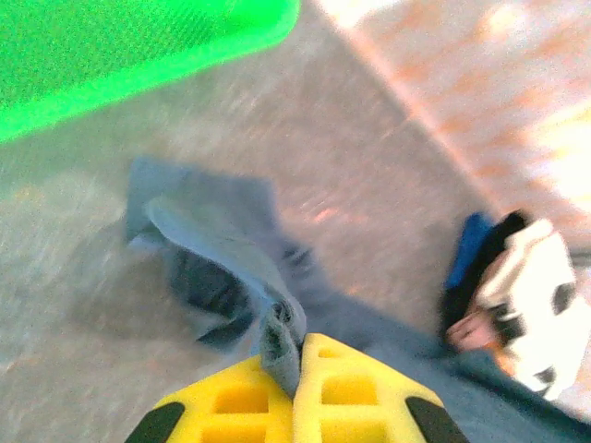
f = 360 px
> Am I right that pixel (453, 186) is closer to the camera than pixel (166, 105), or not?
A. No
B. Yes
A
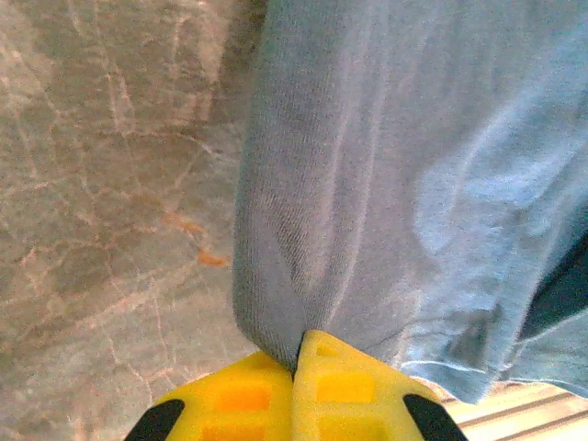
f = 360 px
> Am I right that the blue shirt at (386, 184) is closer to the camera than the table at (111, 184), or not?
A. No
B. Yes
A
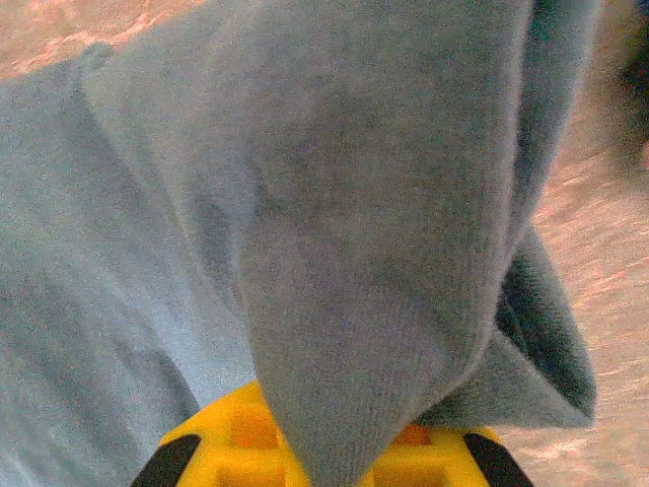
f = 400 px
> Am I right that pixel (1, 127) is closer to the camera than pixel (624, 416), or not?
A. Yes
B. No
A
